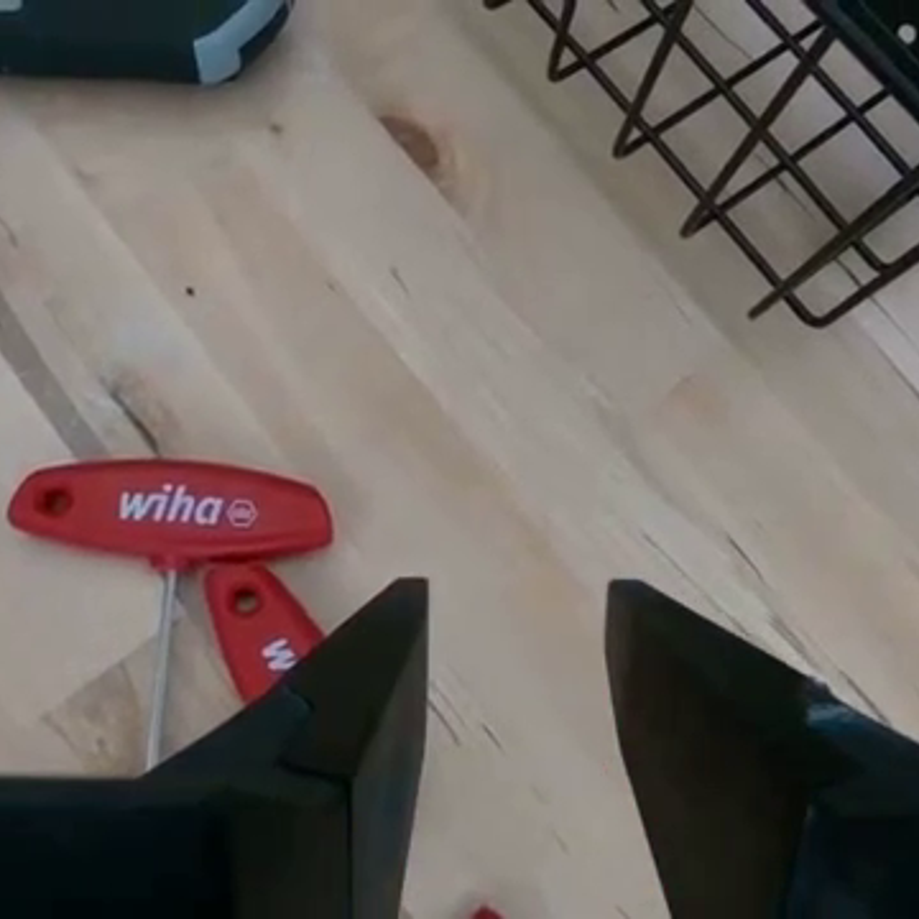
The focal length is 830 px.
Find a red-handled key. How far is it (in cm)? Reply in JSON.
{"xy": [266, 629], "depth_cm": 19.8}
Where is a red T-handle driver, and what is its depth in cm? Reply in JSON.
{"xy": [169, 511], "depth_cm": 20.0}
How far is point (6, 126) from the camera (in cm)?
23.7
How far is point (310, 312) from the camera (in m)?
0.24
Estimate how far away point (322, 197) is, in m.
0.25
